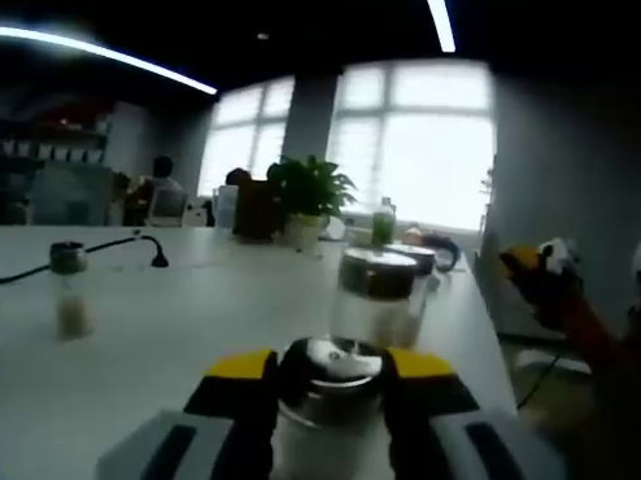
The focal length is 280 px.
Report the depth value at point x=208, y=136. about 405 centimetres
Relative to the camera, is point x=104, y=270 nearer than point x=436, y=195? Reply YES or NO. YES
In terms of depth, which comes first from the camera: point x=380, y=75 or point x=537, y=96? point x=537, y=96
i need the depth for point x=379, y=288 about 17 centimetres
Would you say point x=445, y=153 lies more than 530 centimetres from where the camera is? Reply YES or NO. NO
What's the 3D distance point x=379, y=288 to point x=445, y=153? about 251 centimetres
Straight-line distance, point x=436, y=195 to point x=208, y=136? about 367 centimetres
